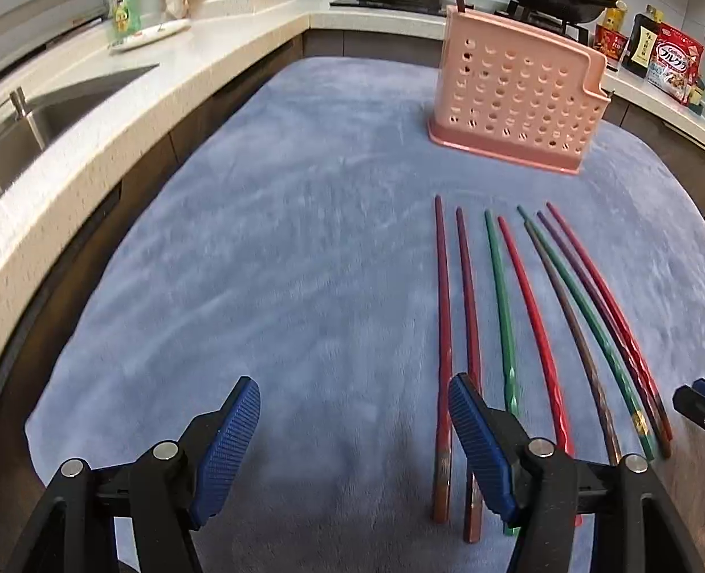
**What's the camera depth reading for pixel (207, 87)?**
36.0 cm

**Which of these two is further from the camera: pixel (482, 94), pixel (153, 259)?**
Pixel (482, 94)

**Report the depth value at pixel (559, 150).**
31.3 cm

**I want the one farther from the camera, pixel (583, 86) or pixel (585, 430).**
Pixel (583, 86)

**How far off is pixel (536, 143) from whoever took this picture?**
31.1 cm

